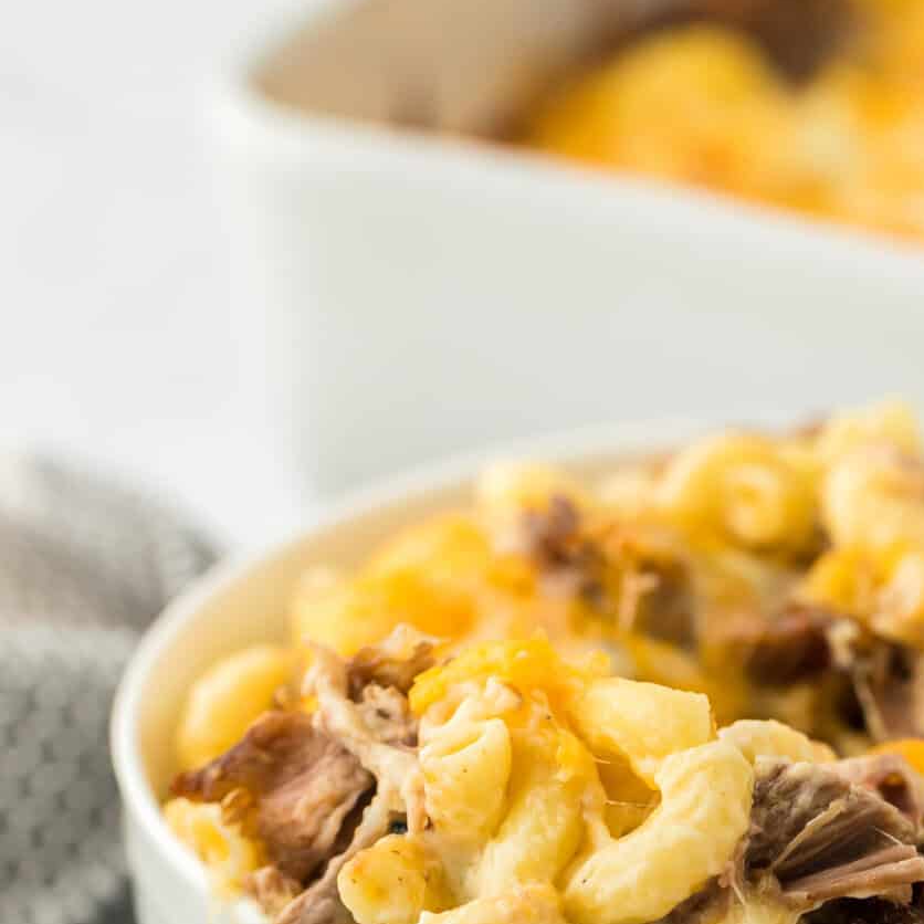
**Question:** What's the actual width across the shredded beef at x=286, y=789?
**Answer:** 20 mm.

**Question:** What distance separates the shredded beef at x=286, y=789 from the camera?
**Answer:** 512 mm.

